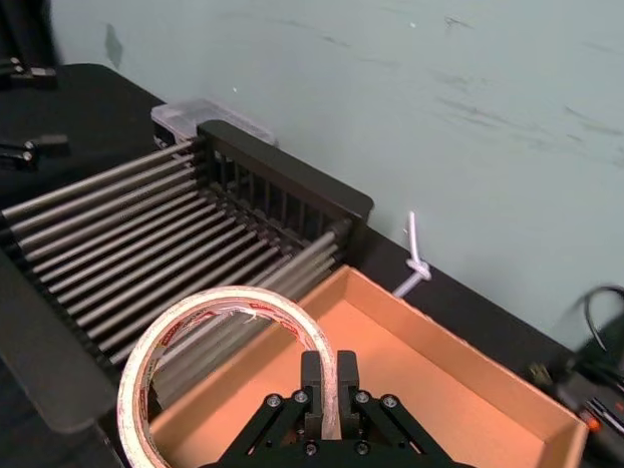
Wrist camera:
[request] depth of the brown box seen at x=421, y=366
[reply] 31.9 centimetres
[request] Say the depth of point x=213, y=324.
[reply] 23.8 centimetres
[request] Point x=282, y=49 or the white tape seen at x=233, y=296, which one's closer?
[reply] the white tape seen at x=233, y=296
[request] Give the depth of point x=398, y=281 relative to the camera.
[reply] 39.0 centimetres
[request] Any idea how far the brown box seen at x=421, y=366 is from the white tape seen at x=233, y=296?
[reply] 19.9 centimetres
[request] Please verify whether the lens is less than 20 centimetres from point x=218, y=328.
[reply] no
